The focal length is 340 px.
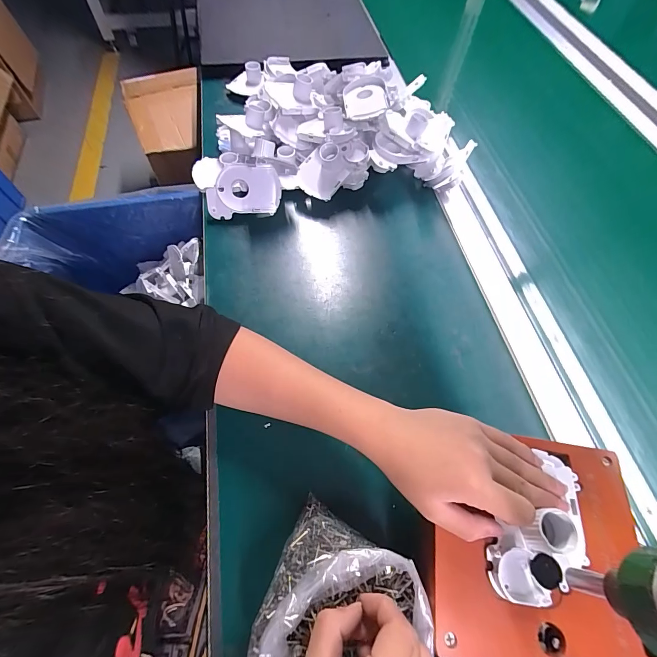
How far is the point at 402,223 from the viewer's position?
49.7 centimetres

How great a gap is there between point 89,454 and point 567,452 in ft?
1.131

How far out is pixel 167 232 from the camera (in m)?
0.748

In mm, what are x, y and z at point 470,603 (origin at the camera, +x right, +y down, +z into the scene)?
(97, 188, 235)

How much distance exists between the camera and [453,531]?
24.2cm

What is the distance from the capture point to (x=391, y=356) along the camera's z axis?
400mm

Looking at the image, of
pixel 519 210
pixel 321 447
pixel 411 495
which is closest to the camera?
pixel 411 495

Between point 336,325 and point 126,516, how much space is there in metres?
0.276

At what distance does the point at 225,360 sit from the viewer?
0.312 metres

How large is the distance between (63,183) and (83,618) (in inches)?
81.05

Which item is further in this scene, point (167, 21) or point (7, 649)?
point (167, 21)

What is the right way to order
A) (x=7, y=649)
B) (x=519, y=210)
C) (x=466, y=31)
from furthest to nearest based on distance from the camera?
1. (x=466, y=31)
2. (x=519, y=210)
3. (x=7, y=649)

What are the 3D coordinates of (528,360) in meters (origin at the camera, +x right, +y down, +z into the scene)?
(0.337, 0.054, 0.577)

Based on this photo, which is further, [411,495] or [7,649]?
[411,495]

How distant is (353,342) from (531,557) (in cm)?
24.6

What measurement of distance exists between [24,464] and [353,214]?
1.480ft

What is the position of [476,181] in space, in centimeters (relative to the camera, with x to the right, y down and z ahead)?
(22.5, -22.4, 52.0)

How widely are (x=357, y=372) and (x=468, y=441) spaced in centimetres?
16.3

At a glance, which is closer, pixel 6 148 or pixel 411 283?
pixel 411 283

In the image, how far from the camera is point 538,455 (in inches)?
10.86

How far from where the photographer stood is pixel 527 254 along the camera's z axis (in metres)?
0.574

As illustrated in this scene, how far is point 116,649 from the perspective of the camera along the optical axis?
18.4 centimetres

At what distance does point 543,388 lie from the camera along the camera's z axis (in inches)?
21.88
